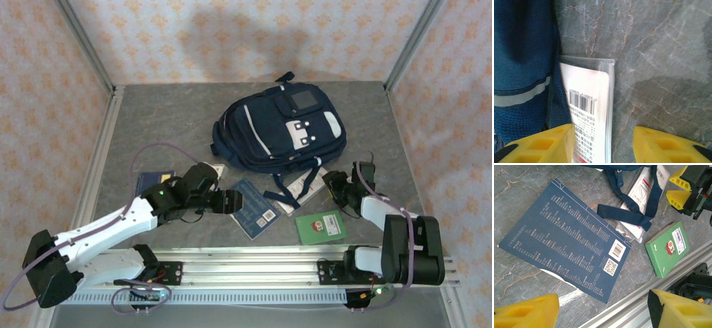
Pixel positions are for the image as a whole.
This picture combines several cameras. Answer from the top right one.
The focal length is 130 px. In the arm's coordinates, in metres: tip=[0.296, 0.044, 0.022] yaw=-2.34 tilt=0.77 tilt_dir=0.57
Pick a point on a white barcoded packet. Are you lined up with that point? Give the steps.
White barcoded packet: pixel (588, 112)
Spot straight below the gripper: (608, 128)
Error right in the image ≈ -0.018 m
Error up in the image ≈ 0.006 m
Image right, in the arm's axes = (cos(yaw), sin(yaw)) = (cos(-2.34), sin(-2.34)) = (-0.696, -0.718)
Image up, in the arm's axes = (-sin(yaw), cos(yaw)) = (0.718, -0.696)
Move = error right × image right + error up × image up = -0.018 × (-0.696, -0.718) + 0.006 × (0.718, -0.696) = (0.017, 0.009) m
Target = tip + move = (0.296, 0.044) + (0.017, 0.009) = (0.313, 0.053) m
Length of the move = √(0.017² + 0.009²) = 0.019 m
Lined up (within 0.02 m)? 0.019 < 0.02, so yes
